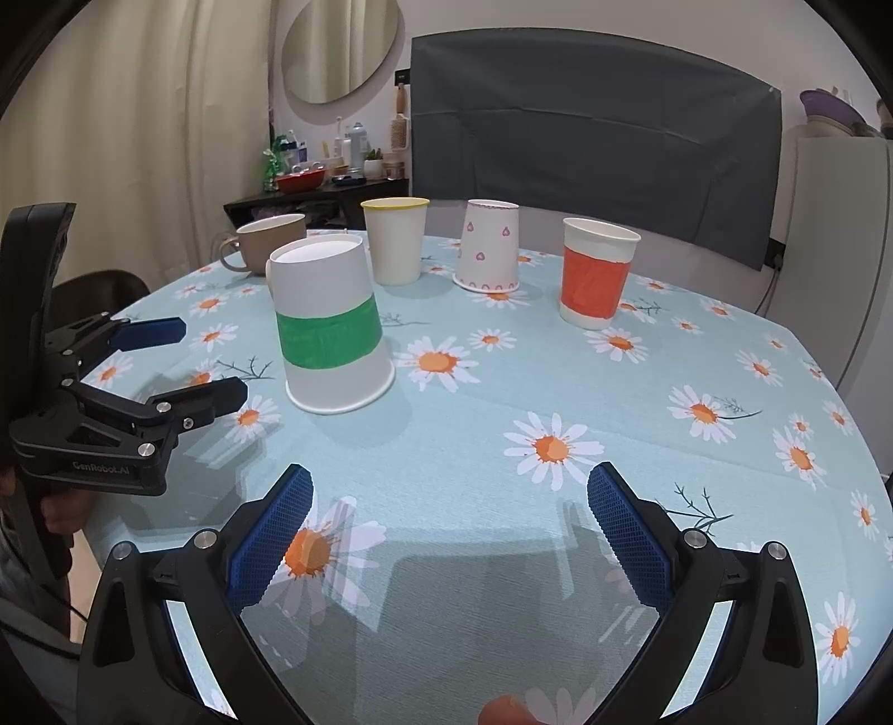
If I crop a thin strip at a time from the right side, which of the yellow-rimmed white cup at pixel 396,240 or the red-banded cup at pixel 597,274 stays in the picture longer?
1) the yellow-rimmed white cup
2) the red-banded cup
=> 1
A person facing the same way as the camera: which side of the beige mug at pixel 268,243 is the red-banded cup at pixel 597,274 on for them, right or left?
1) left
2) right
=> 2
